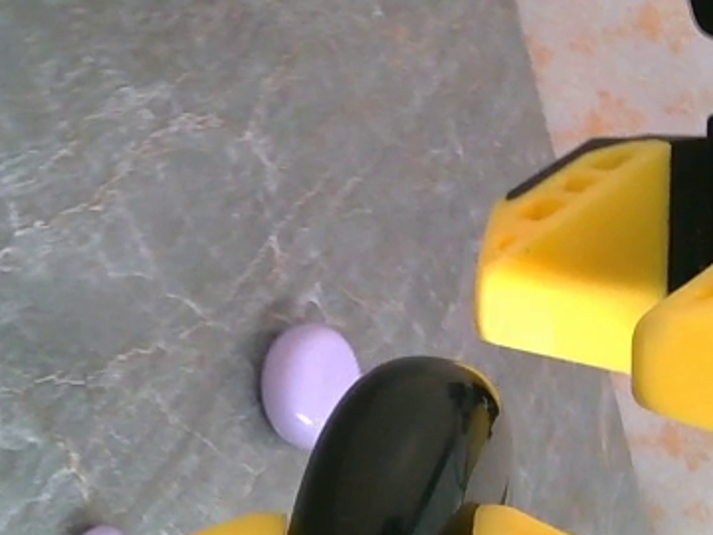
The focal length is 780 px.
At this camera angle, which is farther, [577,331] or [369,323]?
[369,323]

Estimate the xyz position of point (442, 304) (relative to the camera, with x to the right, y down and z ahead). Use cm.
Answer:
(4.8, 2.0, 43.3)

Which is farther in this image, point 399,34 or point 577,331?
point 399,34

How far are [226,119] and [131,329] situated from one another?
9.8 cm

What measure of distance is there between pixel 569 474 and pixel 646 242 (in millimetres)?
406

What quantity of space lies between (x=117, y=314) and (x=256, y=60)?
0.135 meters

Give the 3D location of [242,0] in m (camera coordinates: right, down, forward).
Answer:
(-0.049, -0.114, 0.332)

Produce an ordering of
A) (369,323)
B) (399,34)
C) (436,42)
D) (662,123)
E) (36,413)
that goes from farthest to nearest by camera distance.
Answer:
1. (662,123)
2. (436,42)
3. (399,34)
4. (369,323)
5. (36,413)

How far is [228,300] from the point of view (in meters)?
0.298

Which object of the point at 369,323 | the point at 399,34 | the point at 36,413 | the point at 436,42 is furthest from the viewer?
the point at 436,42

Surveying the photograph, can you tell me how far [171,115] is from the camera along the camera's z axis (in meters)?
0.288

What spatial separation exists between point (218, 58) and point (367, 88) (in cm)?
10.8

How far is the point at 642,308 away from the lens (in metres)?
0.176

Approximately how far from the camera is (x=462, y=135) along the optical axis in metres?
0.486

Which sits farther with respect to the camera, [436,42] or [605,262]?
[436,42]

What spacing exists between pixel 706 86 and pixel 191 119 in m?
0.464

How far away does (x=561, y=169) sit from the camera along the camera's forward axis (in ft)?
0.613

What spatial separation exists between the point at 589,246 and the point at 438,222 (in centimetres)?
27.7

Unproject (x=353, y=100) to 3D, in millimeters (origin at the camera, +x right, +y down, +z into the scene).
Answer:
(-1, -84, 390)

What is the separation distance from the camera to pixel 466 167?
48.4cm

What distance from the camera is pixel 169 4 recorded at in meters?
0.295

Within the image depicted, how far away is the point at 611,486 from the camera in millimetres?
609

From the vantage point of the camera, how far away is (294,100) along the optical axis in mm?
350
